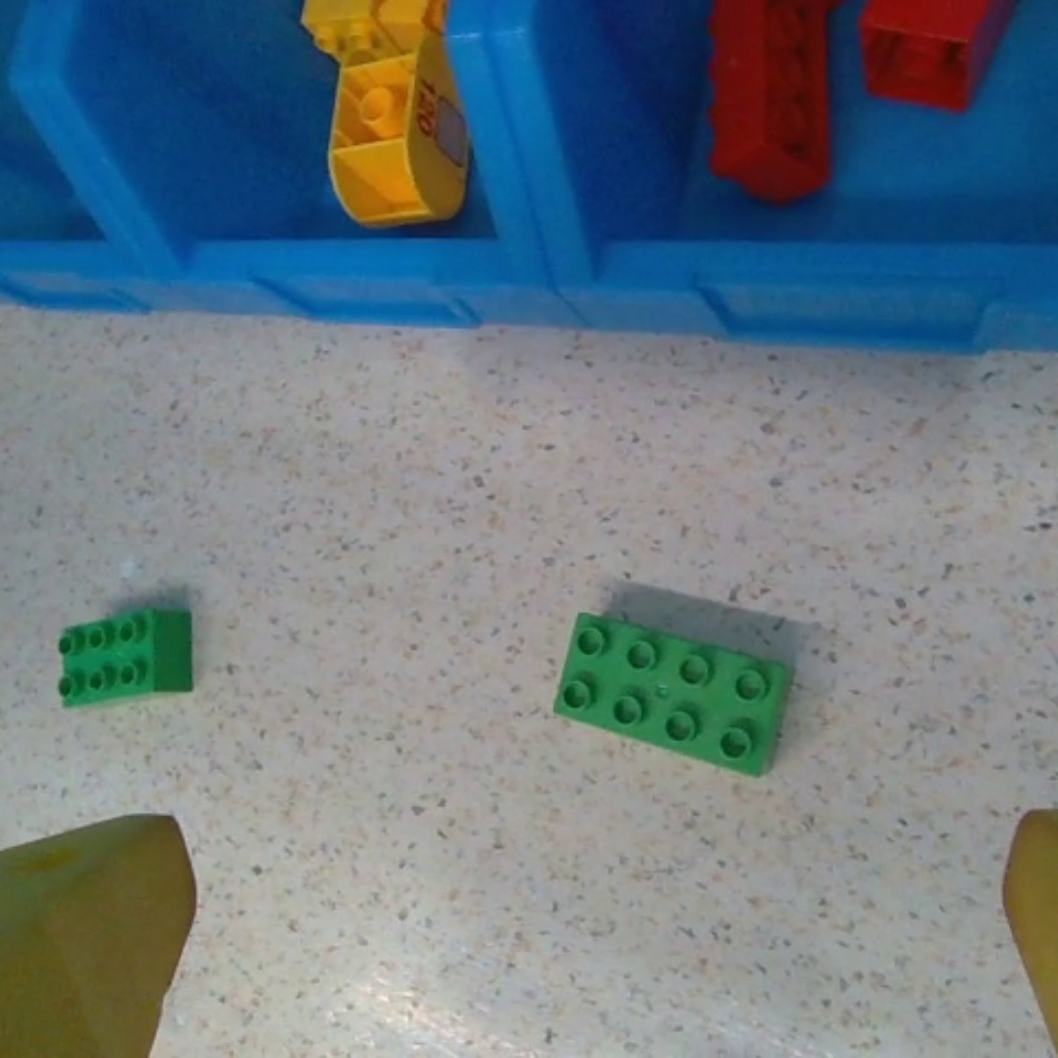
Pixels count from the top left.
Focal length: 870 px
Which side of the small green brick seen at column 124, row 657, left or right in the camera view, faces away from the eight-stud green brick seen at column 671, row 693?

left

Does the small green brick seen at column 124, row 657 fall inside the right half of the frame?

no

